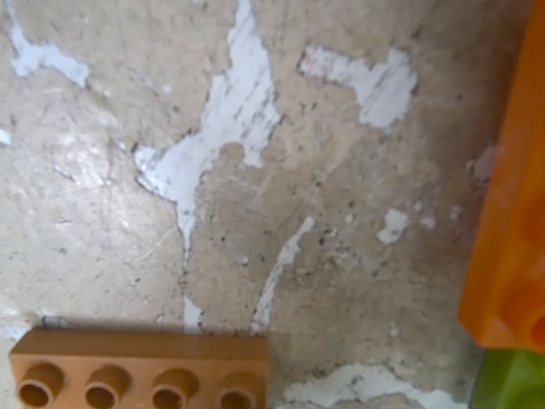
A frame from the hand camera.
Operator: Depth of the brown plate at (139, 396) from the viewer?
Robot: 0.083 meters
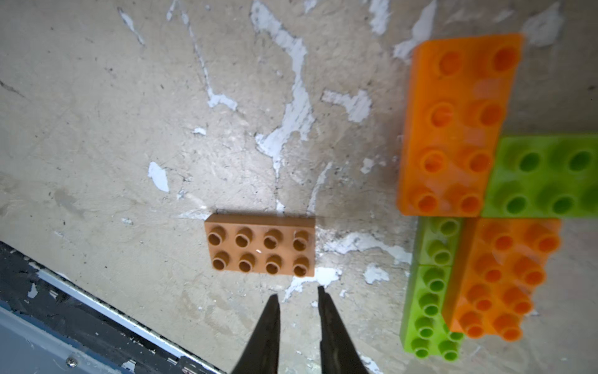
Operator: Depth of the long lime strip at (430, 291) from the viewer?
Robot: 0.112 meters
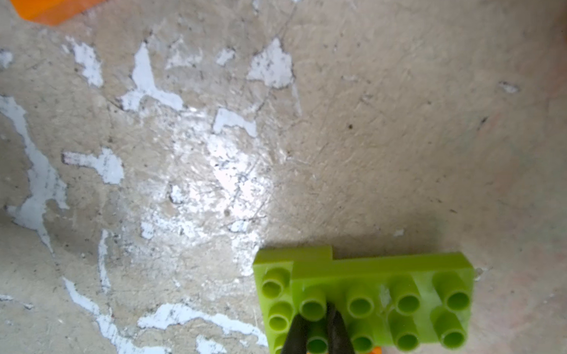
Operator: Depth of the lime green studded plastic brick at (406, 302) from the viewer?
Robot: 0.084 meters
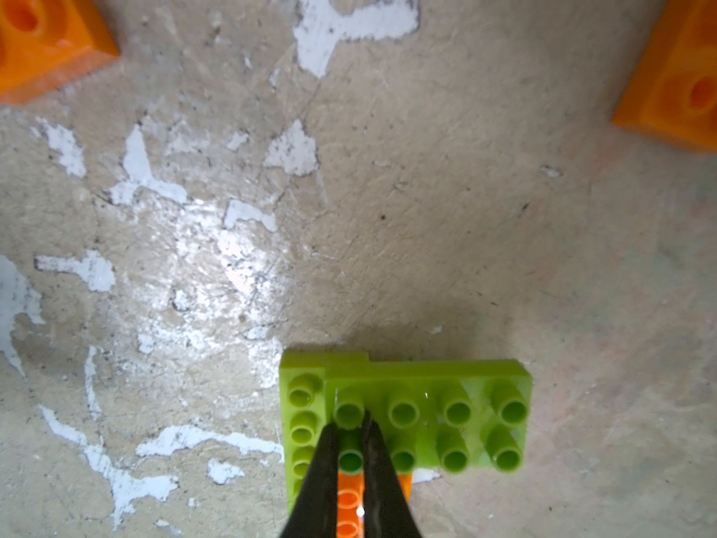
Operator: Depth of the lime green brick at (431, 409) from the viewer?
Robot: 0.093 meters
